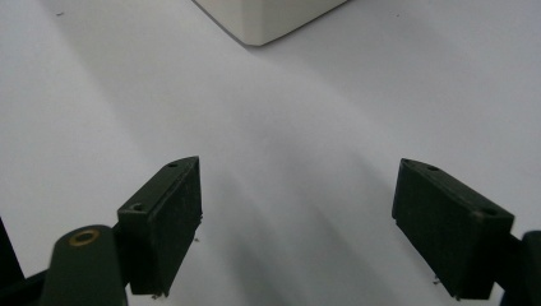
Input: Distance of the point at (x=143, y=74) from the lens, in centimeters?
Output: roughly 16.5 centimeters
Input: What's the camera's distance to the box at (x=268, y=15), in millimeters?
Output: roughly 152 millimeters
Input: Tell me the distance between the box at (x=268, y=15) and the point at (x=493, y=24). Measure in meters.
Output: roughly 0.171 meters
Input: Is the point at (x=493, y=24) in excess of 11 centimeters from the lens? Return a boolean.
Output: true
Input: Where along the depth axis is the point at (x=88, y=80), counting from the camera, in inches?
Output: roughly 6.4 inches
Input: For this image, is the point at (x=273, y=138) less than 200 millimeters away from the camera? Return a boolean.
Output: true
